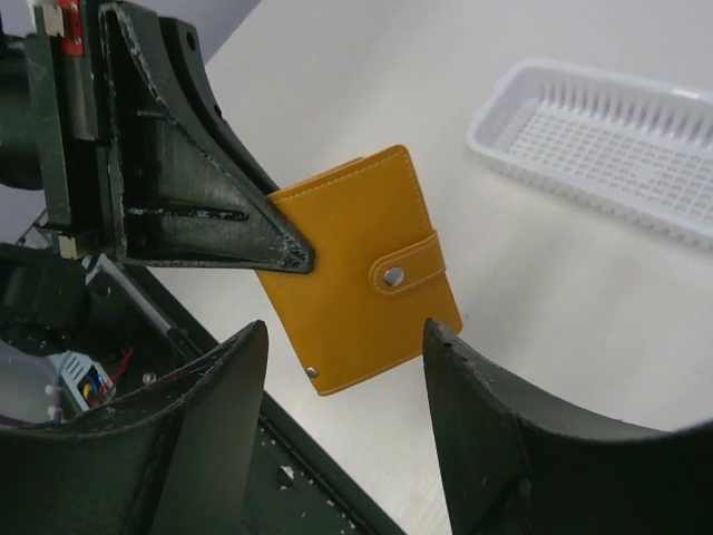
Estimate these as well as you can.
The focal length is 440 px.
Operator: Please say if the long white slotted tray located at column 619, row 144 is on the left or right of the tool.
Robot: Right
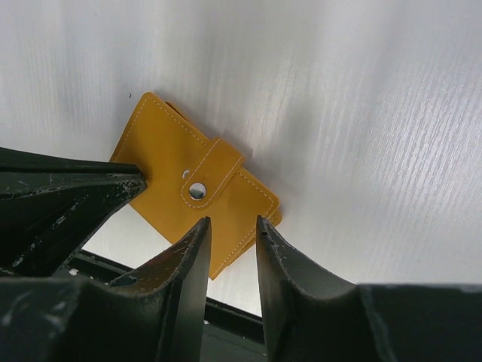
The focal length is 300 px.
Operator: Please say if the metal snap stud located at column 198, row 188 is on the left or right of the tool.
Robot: Left
